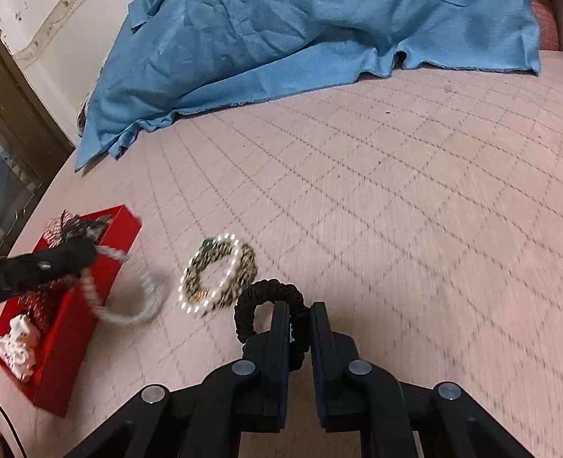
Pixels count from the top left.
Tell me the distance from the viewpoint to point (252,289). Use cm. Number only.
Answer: 14.4
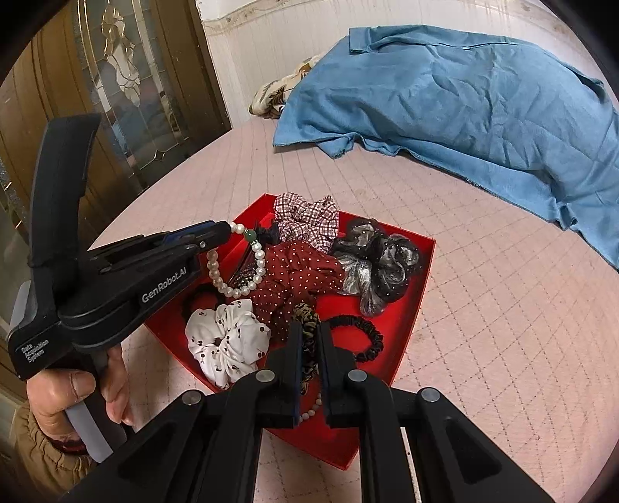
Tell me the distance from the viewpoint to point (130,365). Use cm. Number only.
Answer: 20.9
